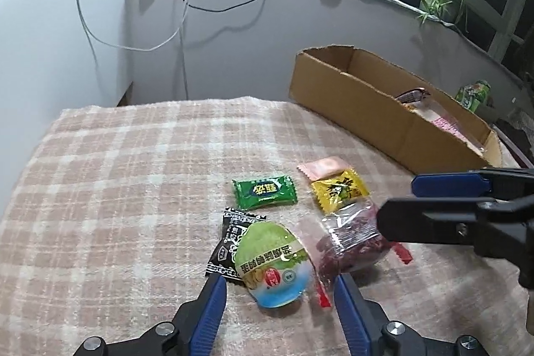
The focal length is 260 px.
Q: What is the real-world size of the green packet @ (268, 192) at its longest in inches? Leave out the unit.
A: 1.8
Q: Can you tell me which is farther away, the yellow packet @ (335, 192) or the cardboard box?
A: cardboard box
